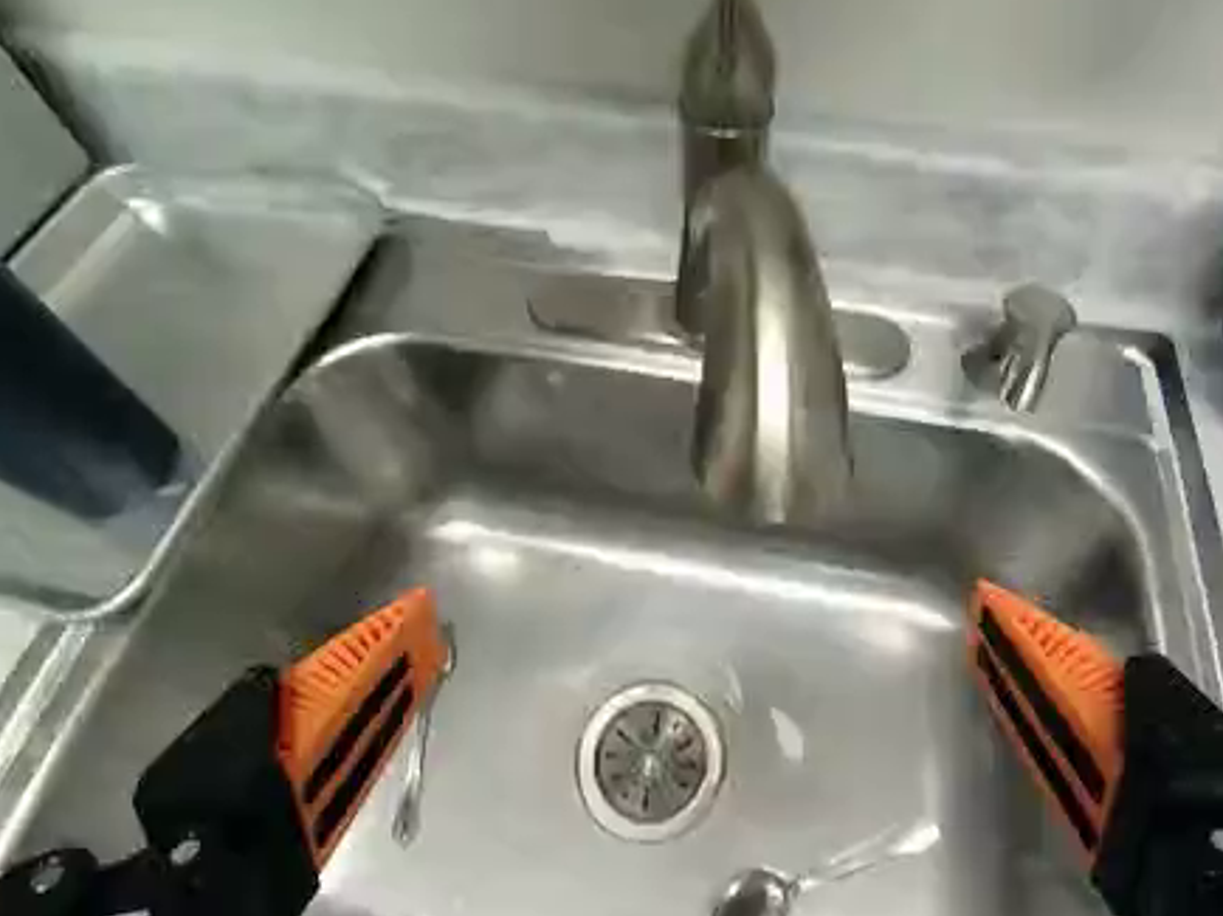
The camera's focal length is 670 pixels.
> How wide is the round drain, so I know how far to open the claw in mm?
The round drain: about 110 mm.
